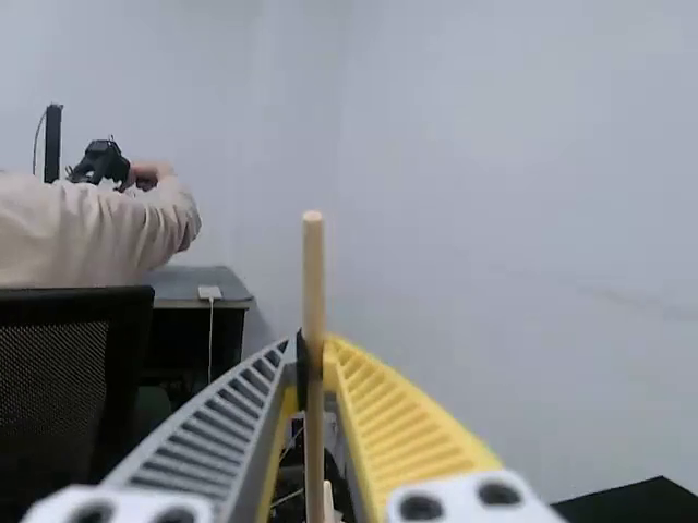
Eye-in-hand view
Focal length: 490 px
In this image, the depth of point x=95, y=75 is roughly 5.1 feet.
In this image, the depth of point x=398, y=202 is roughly 3.9 feet.
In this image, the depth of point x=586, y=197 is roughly 2.5 feet.
